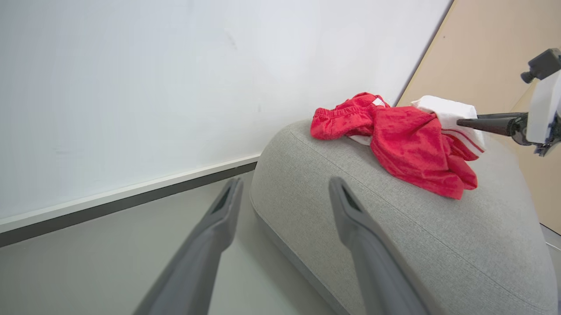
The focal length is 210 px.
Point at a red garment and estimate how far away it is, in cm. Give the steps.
Location: (423, 155)
Edge pixels: (328, 109), (470, 168)
Apparent size = √((470 - 328)² + (168 - 109)²) = 154 px
Real size ≈ 25.5 cm
Depth = focal length · real size / apparent size = 210 · 25.5 / 154 = 34.8 cm
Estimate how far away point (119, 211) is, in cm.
53.8
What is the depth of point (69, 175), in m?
0.42
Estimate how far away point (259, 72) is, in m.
0.60
